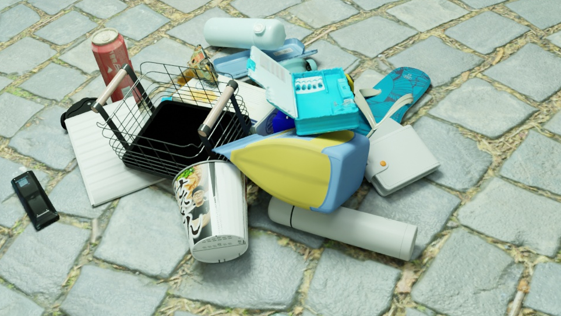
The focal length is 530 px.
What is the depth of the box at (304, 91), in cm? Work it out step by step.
Edges: (249, 76), (355, 103)
Real span across the view ≈ 17.6 cm
Span in the image = √((355 - 249)² + (103 - 76)²) = 109 px
Distance from the camera = focal length × real span / span in the image = 530 × 17.6 / 109 = 85.6 cm
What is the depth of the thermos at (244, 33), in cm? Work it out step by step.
Edges: (203, 32), (285, 35)
Real span across the view ≈ 18.3 cm
Span in the image = √((285 - 203)² + (35 - 32)²) = 82 px
Distance from the camera = focal length × real span / span in the image = 530 × 18.3 / 82 = 118.3 cm
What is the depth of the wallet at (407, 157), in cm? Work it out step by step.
Edges: (386, 119), (429, 174)
Real span across the view ≈ 11.6 cm
Span in the image = √((429 - 386)² + (174 - 119)²) = 70 px
Distance from the camera = focal length × real span / span in the image = 530 × 11.6 / 70 = 87.8 cm
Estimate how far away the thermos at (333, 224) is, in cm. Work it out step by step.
Edges: (268, 206), (414, 244)
Real span across the view ≈ 23.1 cm
Span in the image = √((414 - 268)² + (244 - 206)²) = 151 px
Distance from the camera = focal length × real span / span in the image = 530 × 23.1 / 151 = 81.1 cm
